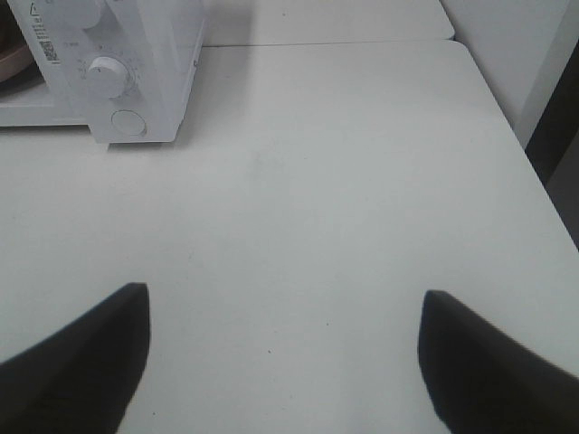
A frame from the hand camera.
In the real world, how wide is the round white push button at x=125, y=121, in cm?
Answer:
It's about 3.6 centimetres across.
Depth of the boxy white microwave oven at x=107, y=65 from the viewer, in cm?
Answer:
44.0 centimetres from the camera.
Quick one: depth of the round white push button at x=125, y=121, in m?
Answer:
The round white push button at x=125, y=121 sits about 0.504 metres away.
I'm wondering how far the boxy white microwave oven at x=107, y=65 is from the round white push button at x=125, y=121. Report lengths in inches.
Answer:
Around 3.0 inches.
